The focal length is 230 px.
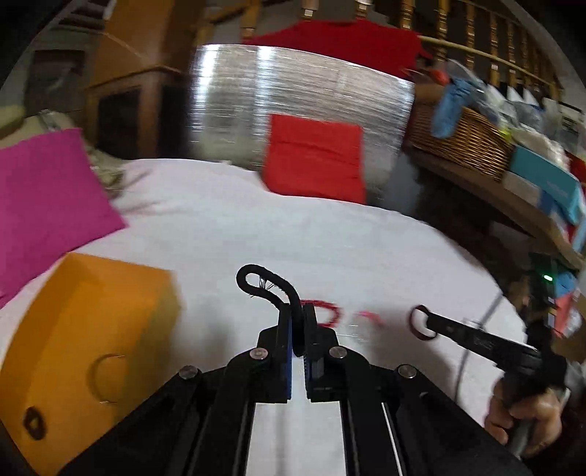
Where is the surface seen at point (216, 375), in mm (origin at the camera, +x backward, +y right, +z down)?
(-68, -27, 44)

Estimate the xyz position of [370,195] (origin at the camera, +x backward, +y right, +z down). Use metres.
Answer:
(-1.051, 0.391, -0.278)

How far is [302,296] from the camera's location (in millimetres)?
313

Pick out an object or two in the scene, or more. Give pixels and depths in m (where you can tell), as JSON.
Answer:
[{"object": "orange box", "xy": [92, 352]}, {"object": "black hair tie", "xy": [264, 283]}, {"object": "wicker basket", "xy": [457, 143], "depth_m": 0.545}, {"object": "magenta cushion", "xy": [47, 205]}]

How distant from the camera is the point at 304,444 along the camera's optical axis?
0.148 meters

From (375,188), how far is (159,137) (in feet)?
3.333

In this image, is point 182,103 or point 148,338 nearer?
point 148,338

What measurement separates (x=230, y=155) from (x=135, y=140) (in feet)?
1.449

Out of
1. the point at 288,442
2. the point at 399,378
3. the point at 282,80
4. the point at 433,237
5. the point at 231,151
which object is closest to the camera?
the point at 399,378

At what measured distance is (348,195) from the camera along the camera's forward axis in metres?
0.818

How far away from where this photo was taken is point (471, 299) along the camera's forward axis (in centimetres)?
36.5

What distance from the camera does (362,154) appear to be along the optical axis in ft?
3.084

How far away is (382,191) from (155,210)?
1.001m

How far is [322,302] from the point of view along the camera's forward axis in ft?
1.009

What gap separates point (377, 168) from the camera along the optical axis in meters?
0.974

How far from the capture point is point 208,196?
0.540 metres

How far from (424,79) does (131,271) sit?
107.5 centimetres

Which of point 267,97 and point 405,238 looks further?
point 267,97
